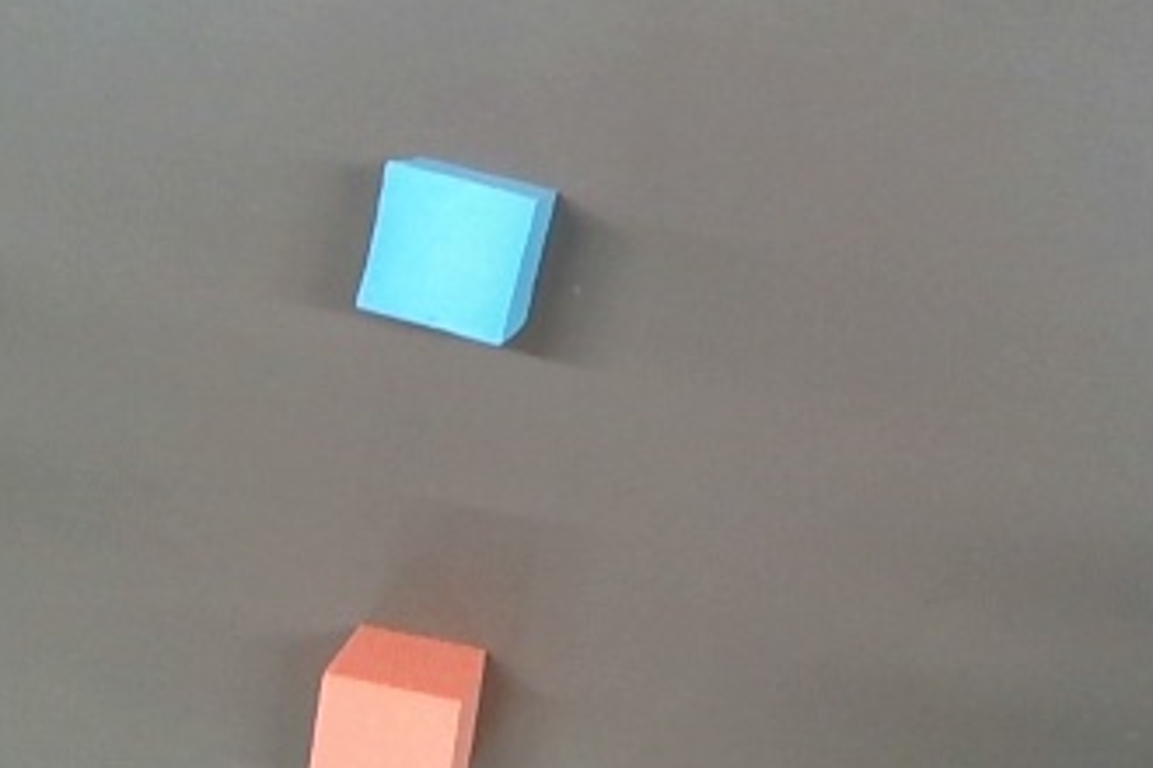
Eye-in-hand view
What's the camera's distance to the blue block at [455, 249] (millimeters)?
530 millimeters
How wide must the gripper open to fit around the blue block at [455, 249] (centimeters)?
6.6 centimeters
